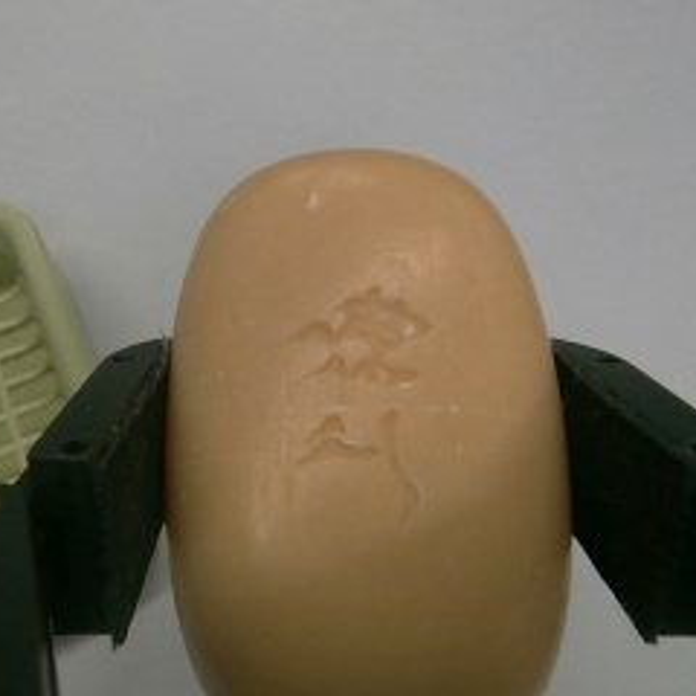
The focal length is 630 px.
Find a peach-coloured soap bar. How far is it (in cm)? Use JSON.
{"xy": [369, 523], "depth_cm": 7.2}
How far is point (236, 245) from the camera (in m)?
0.088
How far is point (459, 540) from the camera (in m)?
0.073
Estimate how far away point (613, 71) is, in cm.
28.0
